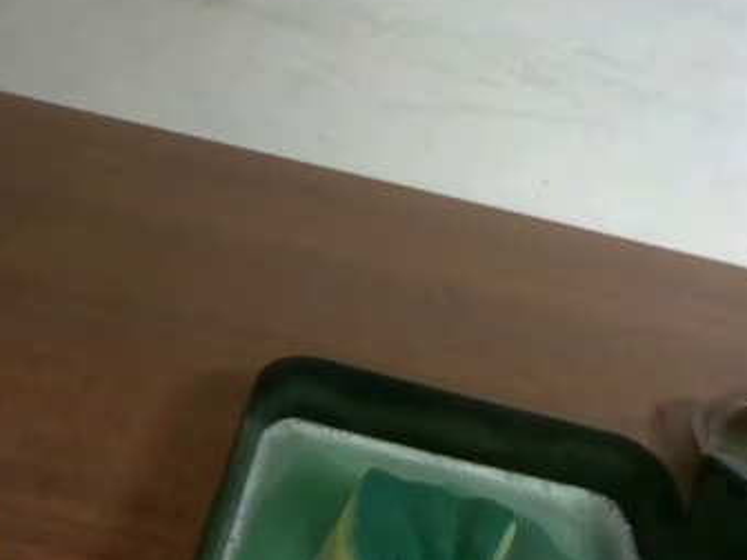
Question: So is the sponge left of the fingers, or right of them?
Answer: right

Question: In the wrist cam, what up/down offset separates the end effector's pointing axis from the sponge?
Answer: 14.5 cm down

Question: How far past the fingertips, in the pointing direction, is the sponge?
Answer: 12.0 cm

